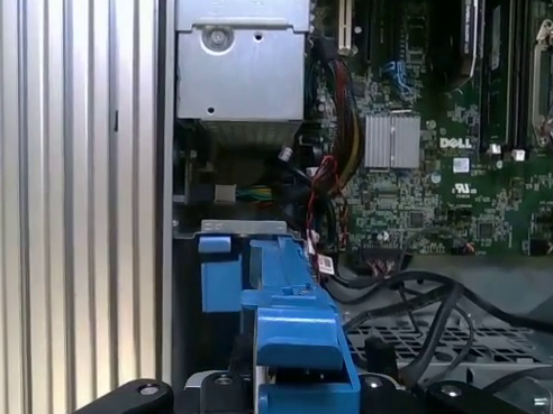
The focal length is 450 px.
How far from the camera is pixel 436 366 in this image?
298 mm

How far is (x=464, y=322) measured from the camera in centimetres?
38.5

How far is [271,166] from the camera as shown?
0.35 meters

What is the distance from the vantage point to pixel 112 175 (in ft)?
1.23

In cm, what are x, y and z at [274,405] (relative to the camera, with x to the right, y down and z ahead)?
(0.0, 4.3, 9.6)

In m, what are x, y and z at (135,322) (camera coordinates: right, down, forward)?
(-0.122, 0.100, 0.376)

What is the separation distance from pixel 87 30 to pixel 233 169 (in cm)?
17.5

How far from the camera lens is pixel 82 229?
0.37 metres

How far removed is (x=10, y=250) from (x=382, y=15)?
369 millimetres

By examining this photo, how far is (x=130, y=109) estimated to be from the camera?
374 mm

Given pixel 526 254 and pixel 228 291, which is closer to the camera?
pixel 228 291

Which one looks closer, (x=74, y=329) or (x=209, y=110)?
(x=209, y=110)

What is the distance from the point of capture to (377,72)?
14.43 inches

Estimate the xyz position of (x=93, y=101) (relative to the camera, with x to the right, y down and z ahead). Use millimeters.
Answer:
(-156, -90, 372)

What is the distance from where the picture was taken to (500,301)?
39.2cm

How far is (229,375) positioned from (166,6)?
175mm

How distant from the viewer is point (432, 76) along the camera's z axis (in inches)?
14.62

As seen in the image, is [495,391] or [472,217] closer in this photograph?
[495,391]

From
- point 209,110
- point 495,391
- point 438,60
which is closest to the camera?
point 209,110

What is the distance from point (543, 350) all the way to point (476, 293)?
7.5cm

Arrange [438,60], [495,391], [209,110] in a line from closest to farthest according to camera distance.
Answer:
[209,110] < [495,391] < [438,60]

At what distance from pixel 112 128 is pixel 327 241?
0.671 feet

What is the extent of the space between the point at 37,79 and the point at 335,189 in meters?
0.27
